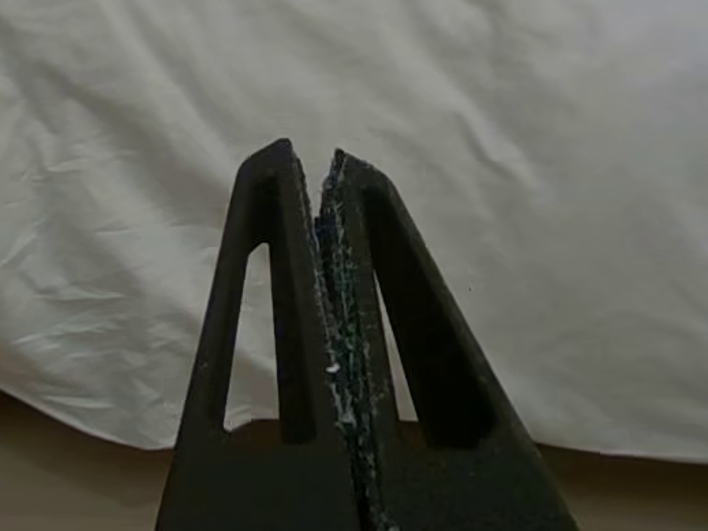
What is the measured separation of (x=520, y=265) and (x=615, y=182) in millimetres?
81

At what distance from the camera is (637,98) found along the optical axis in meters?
0.548

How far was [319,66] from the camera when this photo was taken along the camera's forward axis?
0.546 meters

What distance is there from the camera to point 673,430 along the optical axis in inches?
26.74

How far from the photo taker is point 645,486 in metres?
0.900

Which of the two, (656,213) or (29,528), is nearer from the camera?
(656,213)

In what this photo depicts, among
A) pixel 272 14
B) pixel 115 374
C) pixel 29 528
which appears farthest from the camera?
pixel 29 528

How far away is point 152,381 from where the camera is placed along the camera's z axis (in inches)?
25.24

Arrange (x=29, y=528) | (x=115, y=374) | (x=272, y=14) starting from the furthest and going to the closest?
1. (x=29, y=528)
2. (x=115, y=374)
3. (x=272, y=14)

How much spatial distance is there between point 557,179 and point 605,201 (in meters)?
0.033

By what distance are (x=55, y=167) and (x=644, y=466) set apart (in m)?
0.646

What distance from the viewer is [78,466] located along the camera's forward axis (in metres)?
0.861

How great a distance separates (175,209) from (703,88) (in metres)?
0.337

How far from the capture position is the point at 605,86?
21.55 inches

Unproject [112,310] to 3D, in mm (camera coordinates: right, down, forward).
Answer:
(-173, 31, 613)

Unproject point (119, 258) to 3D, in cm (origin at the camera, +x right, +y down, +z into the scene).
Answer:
(-16.3, -0.5, 59.4)

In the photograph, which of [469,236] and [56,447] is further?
[56,447]

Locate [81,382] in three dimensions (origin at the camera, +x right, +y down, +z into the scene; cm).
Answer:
(-20.9, 8.9, 65.7)

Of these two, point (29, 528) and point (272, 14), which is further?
point (29, 528)

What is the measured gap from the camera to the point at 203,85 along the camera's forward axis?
0.548 metres

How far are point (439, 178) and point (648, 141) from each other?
127 mm

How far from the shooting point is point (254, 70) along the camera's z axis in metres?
0.546

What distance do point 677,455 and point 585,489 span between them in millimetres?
200
